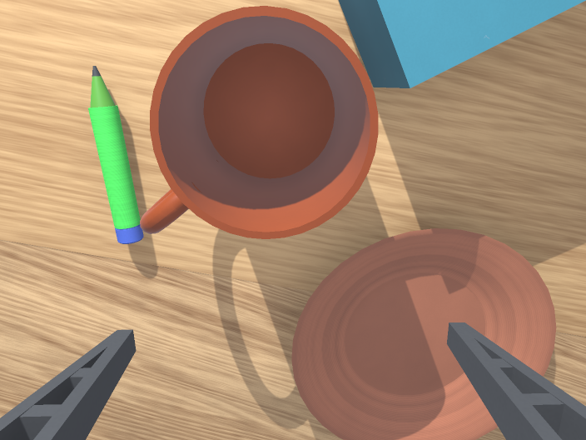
| the mug at pixel (x=260, y=124) depth estimate | 24 cm |
| nearest to cam (the plate at pixel (x=398, y=336)|the marker at pixel (x=114, y=162)) | the marker |
| camera-nearest of pixel (x=7, y=382) and pixel (x=418, y=157) | pixel (x=418, y=157) |
| pixel (x=486, y=62) depth estimate | 24 cm |
| depth diff pixel (x=582, y=312) - pixel (x=150, y=57) | 6 cm |
| pixel (x=426, y=27) z-depth | 17 cm |
| dist the marker at pixel (x=114, y=162) to the mug at pixel (x=260, y=124) | 9 cm |
